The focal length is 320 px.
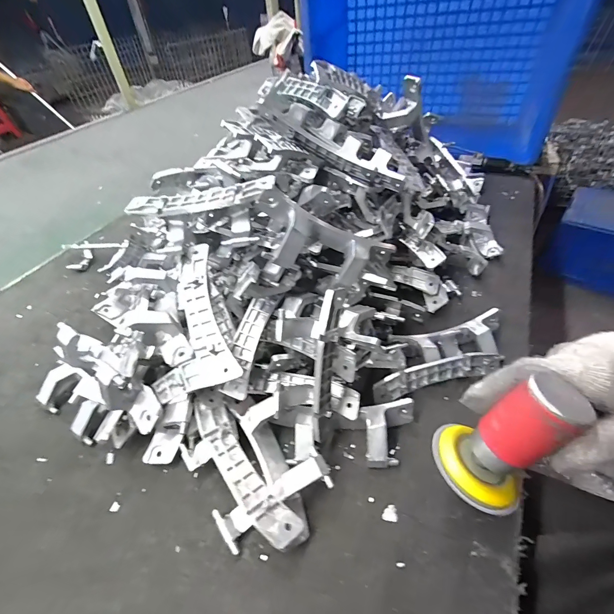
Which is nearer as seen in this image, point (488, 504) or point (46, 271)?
point (488, 504)

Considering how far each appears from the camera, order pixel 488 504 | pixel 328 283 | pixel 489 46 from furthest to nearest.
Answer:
pixel 489 46
pixel 328 283
pixel 488 504

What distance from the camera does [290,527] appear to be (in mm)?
271

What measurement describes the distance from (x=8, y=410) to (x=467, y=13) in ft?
4.209

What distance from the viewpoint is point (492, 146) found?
1.014 m

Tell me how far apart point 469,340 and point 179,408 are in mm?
355

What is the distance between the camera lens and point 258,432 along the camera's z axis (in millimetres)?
337

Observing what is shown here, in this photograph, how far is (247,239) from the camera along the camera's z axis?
12.68 inches

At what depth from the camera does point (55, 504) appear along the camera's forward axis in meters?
0.320

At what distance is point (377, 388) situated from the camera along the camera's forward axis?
0.363 metres

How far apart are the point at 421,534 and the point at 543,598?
0.499 feet

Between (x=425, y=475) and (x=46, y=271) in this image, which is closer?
(x=425, y=475)

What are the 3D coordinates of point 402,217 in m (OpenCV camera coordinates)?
(0.137, -0.130, 0.468)

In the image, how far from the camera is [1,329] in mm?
497

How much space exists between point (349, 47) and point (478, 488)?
1.133m

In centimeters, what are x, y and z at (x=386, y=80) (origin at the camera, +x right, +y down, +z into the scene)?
(24.7, -70.2, 100.6)

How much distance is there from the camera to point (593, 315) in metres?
1.579

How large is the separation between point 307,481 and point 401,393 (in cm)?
14.5

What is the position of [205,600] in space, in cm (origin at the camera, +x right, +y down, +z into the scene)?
(-8.3, 23.8, 26.3)

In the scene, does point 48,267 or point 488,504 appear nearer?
point 488,504

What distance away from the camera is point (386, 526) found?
0.289 meters

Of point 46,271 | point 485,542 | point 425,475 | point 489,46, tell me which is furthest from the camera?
point 489,46

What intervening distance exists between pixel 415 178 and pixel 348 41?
0.759 m
